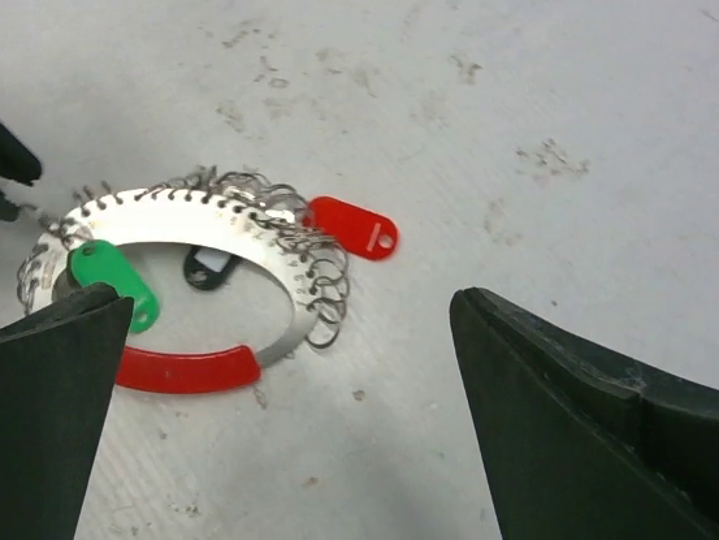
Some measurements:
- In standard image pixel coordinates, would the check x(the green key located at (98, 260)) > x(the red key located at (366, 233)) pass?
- no
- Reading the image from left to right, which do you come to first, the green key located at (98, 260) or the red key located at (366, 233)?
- the green key
